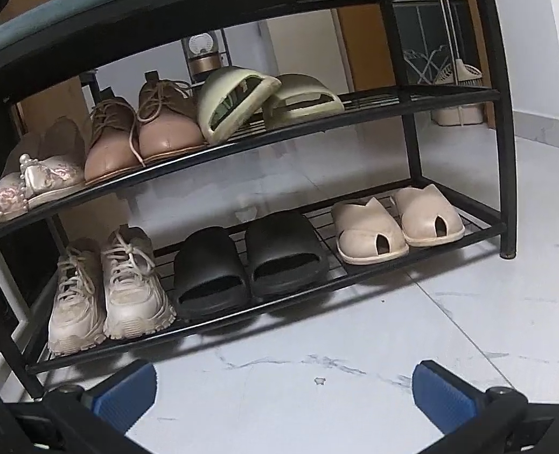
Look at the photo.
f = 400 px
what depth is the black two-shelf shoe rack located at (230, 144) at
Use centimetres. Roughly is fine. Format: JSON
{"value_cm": 50}

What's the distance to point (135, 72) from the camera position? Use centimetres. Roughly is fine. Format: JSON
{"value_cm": 291}

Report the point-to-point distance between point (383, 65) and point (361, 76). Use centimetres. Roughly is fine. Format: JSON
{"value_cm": 19}

